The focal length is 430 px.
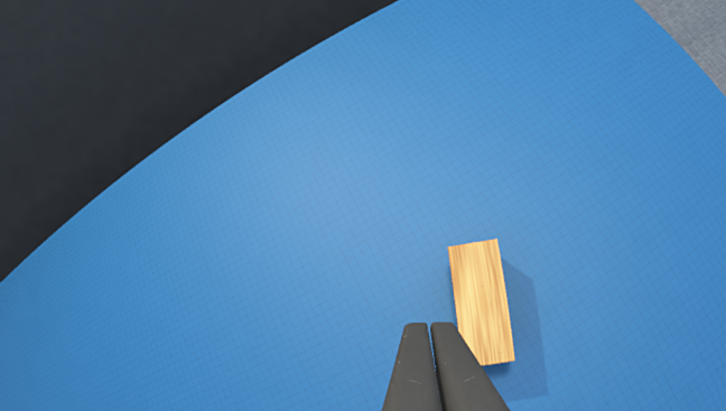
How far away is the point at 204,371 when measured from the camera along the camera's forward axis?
0.417m

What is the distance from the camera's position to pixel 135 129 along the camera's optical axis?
65.1 cm

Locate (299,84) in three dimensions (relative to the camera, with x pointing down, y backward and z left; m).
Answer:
(-0.148, -0.504, 0.078)

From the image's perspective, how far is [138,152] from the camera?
0.699 metres

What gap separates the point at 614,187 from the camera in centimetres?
36.8

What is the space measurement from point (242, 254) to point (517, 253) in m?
0.283

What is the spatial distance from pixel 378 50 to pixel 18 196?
0.688m

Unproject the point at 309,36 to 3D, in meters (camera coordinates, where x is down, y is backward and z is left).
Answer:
(-0.283, -0.671, 0.089)

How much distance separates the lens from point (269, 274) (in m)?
0.433

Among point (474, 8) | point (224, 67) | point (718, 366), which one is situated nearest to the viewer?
point (718, 366)

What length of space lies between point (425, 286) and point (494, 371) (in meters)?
0.102

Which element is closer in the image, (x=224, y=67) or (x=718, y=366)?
(x=718, y=366)

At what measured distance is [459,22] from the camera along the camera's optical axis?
475mm

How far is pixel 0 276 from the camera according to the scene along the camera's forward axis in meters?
0.741

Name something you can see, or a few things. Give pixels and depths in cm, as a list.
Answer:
- block [482, 300]: 31.9 cm

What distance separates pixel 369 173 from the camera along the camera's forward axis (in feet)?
1.446

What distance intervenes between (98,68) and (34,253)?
0.322 metres

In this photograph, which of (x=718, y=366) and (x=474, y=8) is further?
(x=474, y=8)
